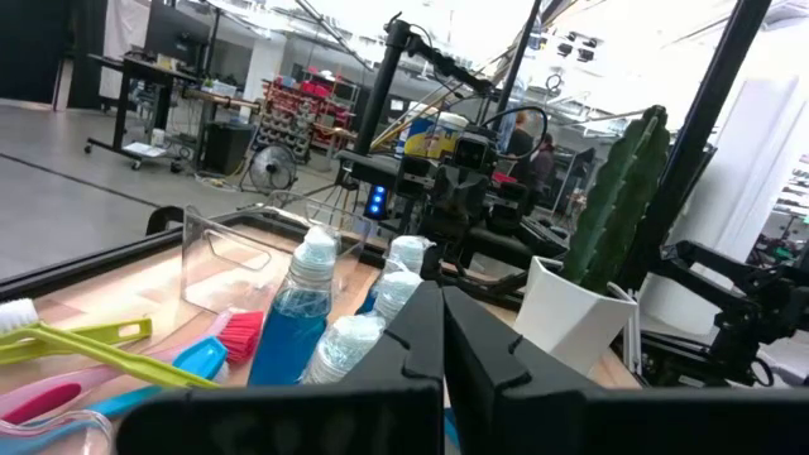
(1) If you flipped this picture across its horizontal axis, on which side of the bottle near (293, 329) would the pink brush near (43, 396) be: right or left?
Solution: Left.
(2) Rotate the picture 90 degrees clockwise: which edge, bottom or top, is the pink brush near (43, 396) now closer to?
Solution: Top.
